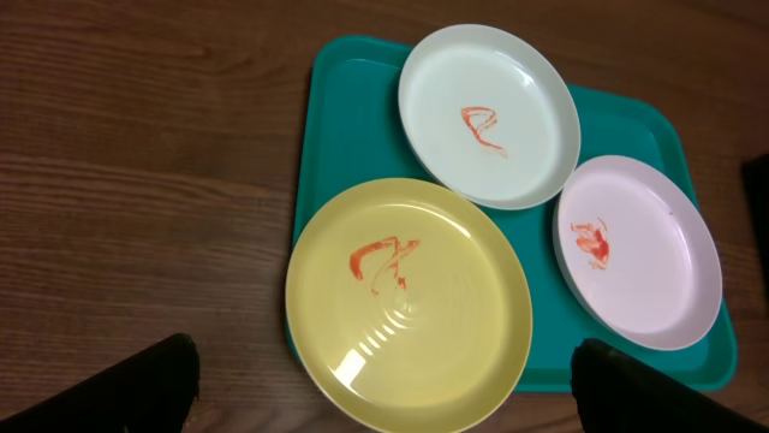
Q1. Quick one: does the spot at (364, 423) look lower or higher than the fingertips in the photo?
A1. The spot at (364, 423) is lower in the photo.

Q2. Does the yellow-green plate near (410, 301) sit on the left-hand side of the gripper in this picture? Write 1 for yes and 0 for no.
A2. 0

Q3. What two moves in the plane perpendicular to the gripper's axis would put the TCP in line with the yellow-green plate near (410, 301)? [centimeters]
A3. Move the gripper 1.9 centimeters right and 11.4 centimeters down.

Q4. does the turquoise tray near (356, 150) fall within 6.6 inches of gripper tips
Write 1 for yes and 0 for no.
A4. 0

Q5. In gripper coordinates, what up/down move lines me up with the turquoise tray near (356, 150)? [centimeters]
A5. The up/down offset of the turquoise tray near (356, 150) from the tool axis, in the gripper frame, is 2.5 centimeters down.

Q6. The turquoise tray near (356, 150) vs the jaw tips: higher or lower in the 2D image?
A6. In the 2D image, the turquoise tray near (356, 150) appears higher than the jaw tips.

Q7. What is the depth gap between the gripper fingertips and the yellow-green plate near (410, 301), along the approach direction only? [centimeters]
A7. It's 16.5 centimeters.

